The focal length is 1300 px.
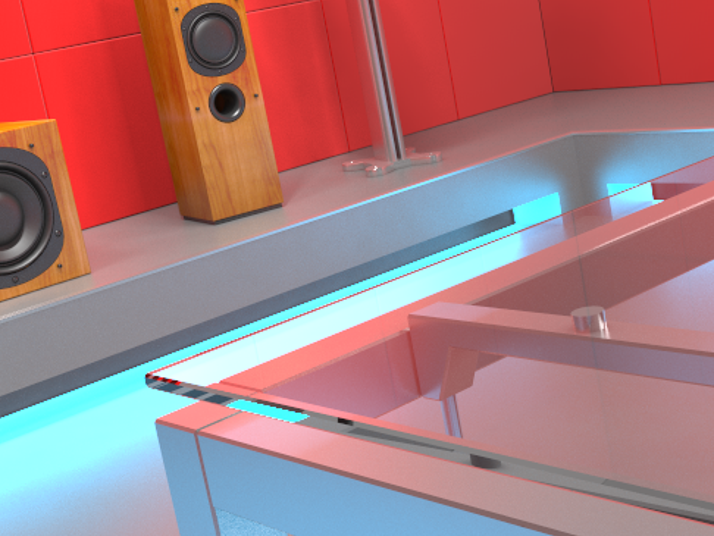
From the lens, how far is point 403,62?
4.35 meters

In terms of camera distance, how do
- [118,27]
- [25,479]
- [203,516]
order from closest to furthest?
[203,516] → [25,479] → [118,27]

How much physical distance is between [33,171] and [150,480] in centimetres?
89

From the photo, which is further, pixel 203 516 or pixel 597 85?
pixel 597 85

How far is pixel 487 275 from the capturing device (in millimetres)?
446

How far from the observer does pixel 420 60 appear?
440 centimetres

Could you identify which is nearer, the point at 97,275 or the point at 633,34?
the point at 97,275

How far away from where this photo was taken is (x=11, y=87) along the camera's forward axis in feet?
11.5

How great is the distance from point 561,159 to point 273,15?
1011mm

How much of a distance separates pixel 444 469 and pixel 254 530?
10cm

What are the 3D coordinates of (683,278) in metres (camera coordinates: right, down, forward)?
(0.10, 0.00, 0.40)

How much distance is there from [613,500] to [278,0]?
3.87 metres

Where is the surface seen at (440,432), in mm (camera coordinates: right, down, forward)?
(20, 39, 307)

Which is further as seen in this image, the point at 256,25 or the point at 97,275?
the point at 256,25

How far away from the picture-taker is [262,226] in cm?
318

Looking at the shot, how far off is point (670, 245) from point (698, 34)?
4025 mm

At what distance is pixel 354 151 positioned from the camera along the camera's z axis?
4213 millimetres

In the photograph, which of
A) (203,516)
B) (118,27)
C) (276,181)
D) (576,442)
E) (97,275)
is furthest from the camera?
(118,27)

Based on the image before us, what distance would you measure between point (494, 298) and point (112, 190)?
3.38 m

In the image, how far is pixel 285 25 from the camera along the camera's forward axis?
13.3 feet

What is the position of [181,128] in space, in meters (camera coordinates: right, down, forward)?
(-0.45, -0.36, 3.34)

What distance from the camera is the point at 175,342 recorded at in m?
3.17

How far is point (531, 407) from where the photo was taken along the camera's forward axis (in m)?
0.31
